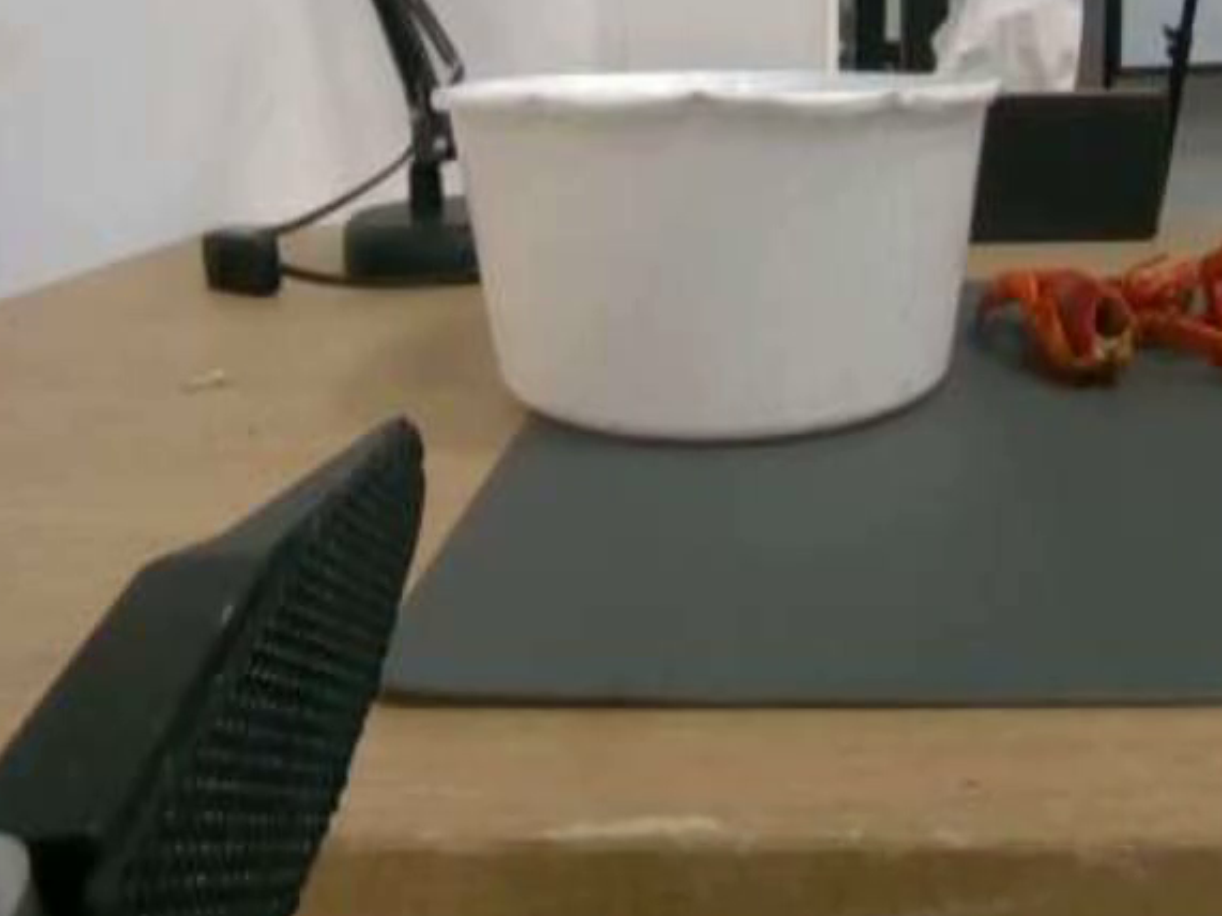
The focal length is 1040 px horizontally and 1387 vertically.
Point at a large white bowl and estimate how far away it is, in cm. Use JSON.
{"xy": [722, 253], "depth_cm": 32.4}
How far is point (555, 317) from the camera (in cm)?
34.3
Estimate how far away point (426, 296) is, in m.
0.564
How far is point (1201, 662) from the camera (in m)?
0.218
